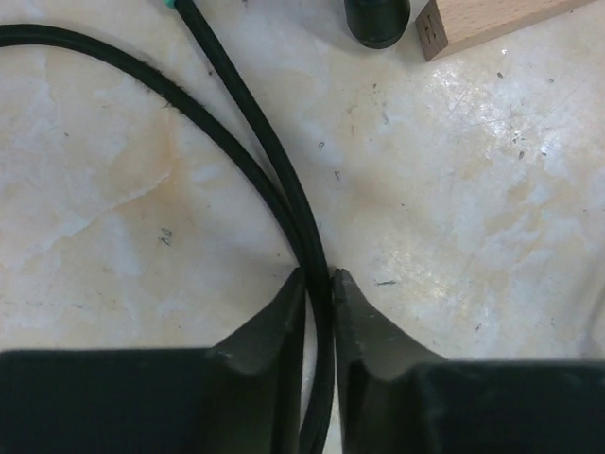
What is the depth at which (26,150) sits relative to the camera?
5.96 inches

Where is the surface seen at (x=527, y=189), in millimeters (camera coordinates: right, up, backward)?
(81, 13, -143)

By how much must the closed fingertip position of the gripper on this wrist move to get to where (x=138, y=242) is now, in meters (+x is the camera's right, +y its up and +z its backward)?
(-0.068, 0.013, -0.006)

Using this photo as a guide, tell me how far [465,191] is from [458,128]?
0.023 meters

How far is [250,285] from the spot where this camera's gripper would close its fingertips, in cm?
2.7

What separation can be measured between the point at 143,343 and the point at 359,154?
4.35 inches

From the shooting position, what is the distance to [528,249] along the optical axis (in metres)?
0.146

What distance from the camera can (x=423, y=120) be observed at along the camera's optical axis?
14.1 centimetres

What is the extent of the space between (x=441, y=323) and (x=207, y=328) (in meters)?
0.090

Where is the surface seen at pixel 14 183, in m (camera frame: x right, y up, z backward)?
(-0.106, 0.016, -0.154)

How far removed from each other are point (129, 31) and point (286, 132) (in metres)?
0.064

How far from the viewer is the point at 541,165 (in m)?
0.141

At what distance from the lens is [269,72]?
5.56 inches

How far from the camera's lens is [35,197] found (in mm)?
154

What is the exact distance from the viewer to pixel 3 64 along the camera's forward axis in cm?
14.7

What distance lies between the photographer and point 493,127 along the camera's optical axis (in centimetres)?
14.0

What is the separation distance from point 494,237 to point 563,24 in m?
0.076

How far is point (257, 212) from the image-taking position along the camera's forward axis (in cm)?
15.0

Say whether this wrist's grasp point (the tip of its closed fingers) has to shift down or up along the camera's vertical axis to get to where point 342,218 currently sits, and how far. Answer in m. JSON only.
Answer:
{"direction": "up", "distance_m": 0.022}

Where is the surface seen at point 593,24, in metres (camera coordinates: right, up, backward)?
(0.098, 0.069, -0.132)

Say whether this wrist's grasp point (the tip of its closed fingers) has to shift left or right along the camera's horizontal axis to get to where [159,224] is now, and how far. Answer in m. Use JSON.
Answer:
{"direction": "left", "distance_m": 0.060}

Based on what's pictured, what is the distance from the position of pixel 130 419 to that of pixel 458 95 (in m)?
0.140
